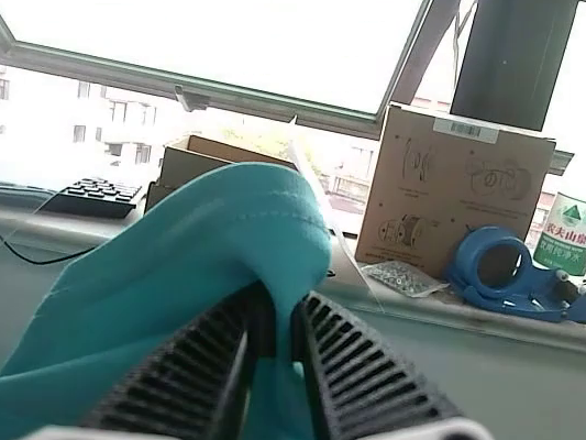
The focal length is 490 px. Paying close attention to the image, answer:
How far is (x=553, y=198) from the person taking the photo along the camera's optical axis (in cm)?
60.5

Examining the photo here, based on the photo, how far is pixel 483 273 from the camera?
56.5 cm

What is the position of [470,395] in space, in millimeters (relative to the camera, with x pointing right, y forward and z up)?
(203, 563, -201)

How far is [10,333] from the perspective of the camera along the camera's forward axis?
57.4 centimetres

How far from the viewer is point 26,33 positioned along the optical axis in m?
0.813

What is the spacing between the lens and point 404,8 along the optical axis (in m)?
0.668

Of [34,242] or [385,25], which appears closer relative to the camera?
[34,242]

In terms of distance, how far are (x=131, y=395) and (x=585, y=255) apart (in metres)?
0.626

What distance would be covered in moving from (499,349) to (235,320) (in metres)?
0.506

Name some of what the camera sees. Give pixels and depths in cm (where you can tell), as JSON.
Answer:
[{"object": "blue tape dispenser", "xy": [509, 274], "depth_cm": 56.5}, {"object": "shirt", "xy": [175, 259]}]

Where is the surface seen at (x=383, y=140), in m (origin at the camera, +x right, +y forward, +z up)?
(0.101, 0.552, 0.090)

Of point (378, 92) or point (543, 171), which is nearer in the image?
point (543, 171)

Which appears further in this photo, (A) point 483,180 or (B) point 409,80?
(B) point 409,80

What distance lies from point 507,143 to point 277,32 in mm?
388

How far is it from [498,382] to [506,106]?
13.11 inches

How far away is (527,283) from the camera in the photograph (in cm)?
56.2

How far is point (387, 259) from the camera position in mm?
587

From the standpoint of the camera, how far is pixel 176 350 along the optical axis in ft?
0.338
